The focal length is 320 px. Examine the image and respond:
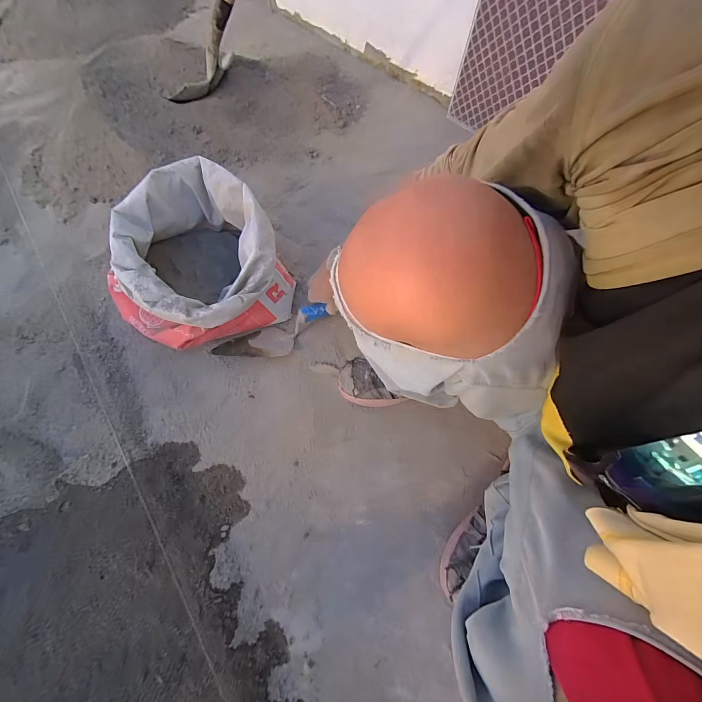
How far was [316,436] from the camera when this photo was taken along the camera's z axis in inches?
23.11

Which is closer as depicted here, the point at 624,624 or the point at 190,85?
the point at 624,624

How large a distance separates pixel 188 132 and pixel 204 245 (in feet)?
1.484

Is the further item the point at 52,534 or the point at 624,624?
the point at 52,534

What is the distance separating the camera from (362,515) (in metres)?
0.532

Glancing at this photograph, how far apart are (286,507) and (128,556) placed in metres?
0.243

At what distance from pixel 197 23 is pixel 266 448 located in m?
1.712

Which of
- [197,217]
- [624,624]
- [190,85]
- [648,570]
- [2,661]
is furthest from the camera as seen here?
[190,85]

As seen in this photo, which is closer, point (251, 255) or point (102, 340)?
point (251, 255)

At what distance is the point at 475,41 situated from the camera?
86.2 cm

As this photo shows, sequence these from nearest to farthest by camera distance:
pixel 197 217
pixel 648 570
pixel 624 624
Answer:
pixel 648 570 < pixel 624 624 < pixel 197 217

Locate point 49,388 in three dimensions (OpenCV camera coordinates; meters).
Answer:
(-0.548, 0.068, 0.585)

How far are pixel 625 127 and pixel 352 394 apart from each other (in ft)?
1.630

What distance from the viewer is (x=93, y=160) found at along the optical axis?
0.843m

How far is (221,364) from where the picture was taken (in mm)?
646

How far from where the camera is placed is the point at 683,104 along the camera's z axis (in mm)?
130

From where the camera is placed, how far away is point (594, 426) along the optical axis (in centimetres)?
25.1

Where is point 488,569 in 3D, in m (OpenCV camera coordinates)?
(0.120, 0.190, 0.280)

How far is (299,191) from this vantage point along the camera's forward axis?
875 mm

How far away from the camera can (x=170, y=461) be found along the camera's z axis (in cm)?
56.5

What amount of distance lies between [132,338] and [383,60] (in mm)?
1212

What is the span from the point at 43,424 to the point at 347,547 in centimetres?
57.4

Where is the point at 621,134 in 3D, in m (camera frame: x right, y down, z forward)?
(0.128, -0.102, 0.152)
